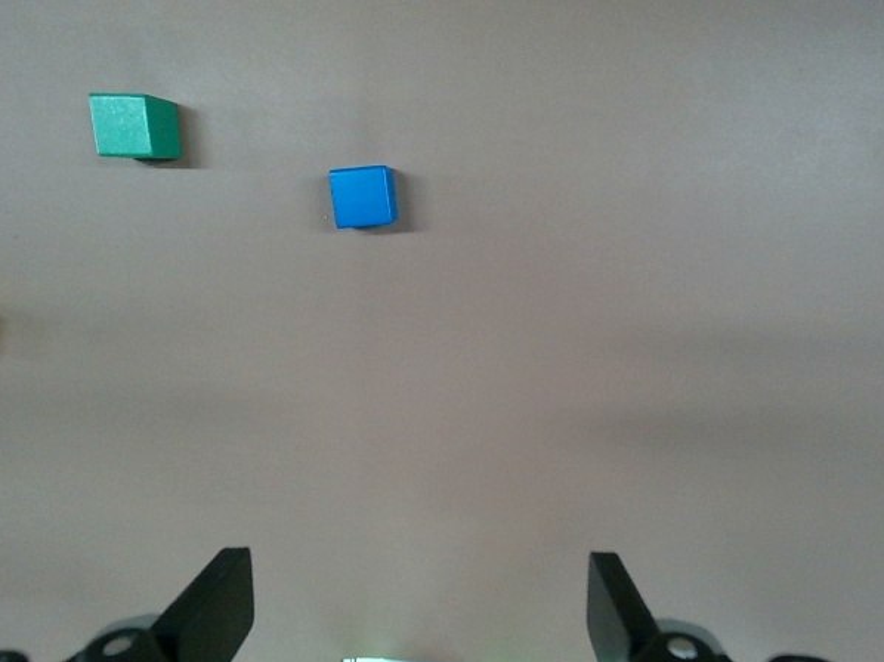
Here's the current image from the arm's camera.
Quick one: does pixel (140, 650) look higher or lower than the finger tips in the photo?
lower
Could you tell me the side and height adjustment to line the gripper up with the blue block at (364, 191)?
left 0.071 metres / up 0.162 metres
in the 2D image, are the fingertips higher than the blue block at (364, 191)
no
